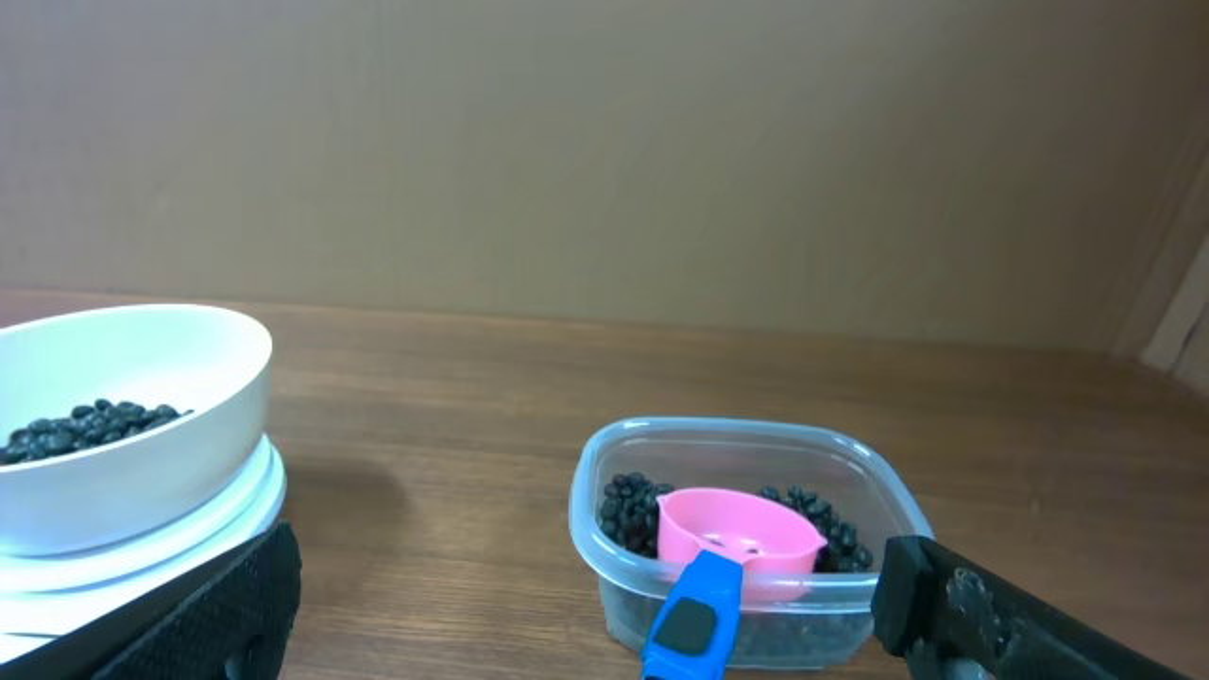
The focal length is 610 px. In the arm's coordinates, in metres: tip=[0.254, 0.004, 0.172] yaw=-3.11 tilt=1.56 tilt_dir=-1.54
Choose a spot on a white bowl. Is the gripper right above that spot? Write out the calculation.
White bowl: at (178, 356)
Going straight down, the gripper lands: below the picture
Offset right in the picture ≈ -0.255 m
Offset up in the picture ≈ 0.262 m
Picture right, in the arm's axes = (cos(yaw), sin(yaw)) = (cos(-3.11), sin(-3.11)) = (-1.000, -0.032)
Picture up, in the arm's axes = (-sin(yaw), cos(yaw)) = (0.032, -1.000)
Move = offset right × picture right + offset up × picture up = -0.255 × (-1.000, -0.032) + 0.262 × (0.032, -1.000) = (0.263, -0.254) m
New position = tip + move = (0.254, 0.004) + (0.263, -0.254) = (0.517, -0.250) m
Distance to move = √(0.263² + (-0.254)²) = 0.366 m
Lined up (within 0.02 m)? 0.366 ≥ 0.02, so no
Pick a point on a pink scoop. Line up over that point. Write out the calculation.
Pink scoop: at (728, 522)
Going straight down, the gripper lands: below the picture
Offset right in the picture ≈ 0.075 m
Offset up in the picture ≈ 0.176 m
Picture right, in the arm's axes = (cos(yaw), sin(yaw)) = (cos(-3.11), sin(-3.11)) = (-1.000, -0.032)
Picture up, in the arm's axes = (-sin(yaw), cos(yaw)) = (0.032, -1.000)
Move = offset right × picture right + offset up × picture up = 0.075 × (-1.000, -0.032) + 0.176 × (0.032, -1.000) = (-0.069, -0.178) m
New position = tip + move = (0.254, 0.004) + (-0.069, -0.178) = (0.185, -0.174) m
Distance to move = √((-0.069)² + (-0.178)²) = 0.191 m
Lined up before the move (within 0.02 m)? 0.191 ≥ 0.02, so no
